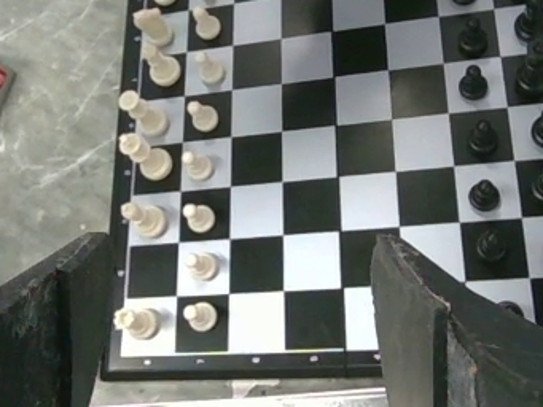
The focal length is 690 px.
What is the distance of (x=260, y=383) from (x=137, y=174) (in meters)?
0.15

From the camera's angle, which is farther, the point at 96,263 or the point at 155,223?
the point at 155,223

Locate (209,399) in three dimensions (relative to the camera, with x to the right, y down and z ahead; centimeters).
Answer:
(-3.4, 10.7, 38.4)

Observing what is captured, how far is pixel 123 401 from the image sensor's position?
1.308 feet

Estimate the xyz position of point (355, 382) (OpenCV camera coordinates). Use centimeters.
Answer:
(4.4, 9.4, 36.8)

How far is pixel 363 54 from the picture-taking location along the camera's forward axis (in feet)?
1.35

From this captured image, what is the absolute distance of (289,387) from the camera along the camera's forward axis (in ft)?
1.24

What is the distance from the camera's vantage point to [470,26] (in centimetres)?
37.5

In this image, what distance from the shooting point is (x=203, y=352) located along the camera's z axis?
0.39 metres

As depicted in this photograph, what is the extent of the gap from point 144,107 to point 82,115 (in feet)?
0.28

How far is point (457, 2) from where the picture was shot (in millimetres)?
401

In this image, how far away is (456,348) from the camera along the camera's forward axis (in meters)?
0.09

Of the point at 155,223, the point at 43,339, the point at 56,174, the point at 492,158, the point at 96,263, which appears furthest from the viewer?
the point at 56,174

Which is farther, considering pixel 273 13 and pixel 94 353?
pixel 273 13

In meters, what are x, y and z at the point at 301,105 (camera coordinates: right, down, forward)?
(0.018, -0.059, 0.411)

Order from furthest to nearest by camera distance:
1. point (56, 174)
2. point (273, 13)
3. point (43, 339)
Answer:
point (56, 174) > point (273, 13) > point (43, 339)

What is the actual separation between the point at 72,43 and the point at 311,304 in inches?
10.37

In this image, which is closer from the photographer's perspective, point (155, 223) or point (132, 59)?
point (155, 223)

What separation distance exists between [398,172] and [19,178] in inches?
10.15

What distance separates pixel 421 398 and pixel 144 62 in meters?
0.38

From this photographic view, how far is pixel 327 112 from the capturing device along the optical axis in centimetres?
40.5

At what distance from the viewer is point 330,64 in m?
0.41

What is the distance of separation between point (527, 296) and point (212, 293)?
167 mm
